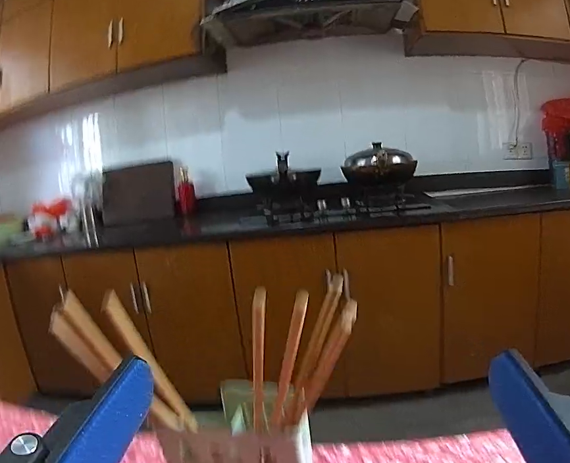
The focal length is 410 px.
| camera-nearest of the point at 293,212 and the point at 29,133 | The point at 293,212 |
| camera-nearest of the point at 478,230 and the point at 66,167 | The point at 478,230 |
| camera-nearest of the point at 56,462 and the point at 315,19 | The point at 56,462 |
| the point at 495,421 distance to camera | 1.24 metres |
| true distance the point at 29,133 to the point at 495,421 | 2.87 metres |
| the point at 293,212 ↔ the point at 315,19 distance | 0.87 metres |
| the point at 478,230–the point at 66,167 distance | 2.17 metres |
